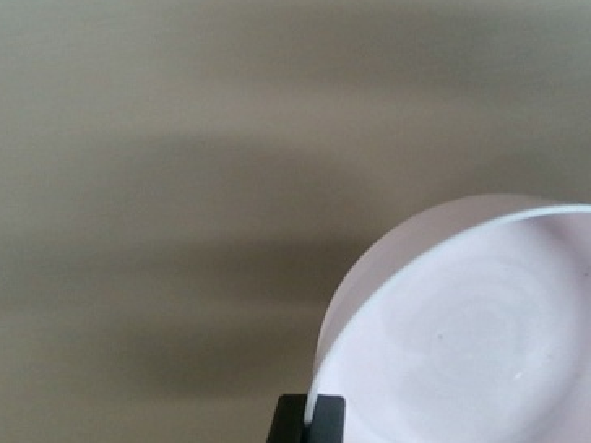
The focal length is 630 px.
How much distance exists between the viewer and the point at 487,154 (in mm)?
260

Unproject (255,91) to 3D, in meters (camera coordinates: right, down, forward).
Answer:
(-0.015, -0.050, 0.244)

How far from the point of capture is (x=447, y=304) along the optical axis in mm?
213

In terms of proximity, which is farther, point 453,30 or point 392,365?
point 453,30

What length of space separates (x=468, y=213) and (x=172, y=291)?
13.6cm

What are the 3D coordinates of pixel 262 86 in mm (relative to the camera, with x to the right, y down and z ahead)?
(-12, -52, 244)

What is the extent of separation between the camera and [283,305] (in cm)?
27.3

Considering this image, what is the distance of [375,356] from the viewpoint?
215 mm

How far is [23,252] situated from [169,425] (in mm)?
98

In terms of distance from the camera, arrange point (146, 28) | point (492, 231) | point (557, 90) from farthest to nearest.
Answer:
point (557, 90) → point (146, 28) → point (492, 231)

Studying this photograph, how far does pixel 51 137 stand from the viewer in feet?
0.80

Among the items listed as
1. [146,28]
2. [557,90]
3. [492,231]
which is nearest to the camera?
[492,231]

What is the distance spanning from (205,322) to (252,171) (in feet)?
0.23

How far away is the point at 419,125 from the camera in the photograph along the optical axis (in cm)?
25.4

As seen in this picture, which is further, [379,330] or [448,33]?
[448,33]

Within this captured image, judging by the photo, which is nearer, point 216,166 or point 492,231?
point 492,231

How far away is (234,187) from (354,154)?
0.05 m

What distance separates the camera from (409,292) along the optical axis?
0.695 ft

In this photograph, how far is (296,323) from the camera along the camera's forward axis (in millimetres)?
276

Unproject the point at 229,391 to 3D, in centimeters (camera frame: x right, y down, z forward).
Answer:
(-2.9, 7.6, 28.3)

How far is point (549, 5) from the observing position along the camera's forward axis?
24.3 centimetres

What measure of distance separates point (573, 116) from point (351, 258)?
113 millimetres

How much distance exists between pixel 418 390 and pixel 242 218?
0.320ft
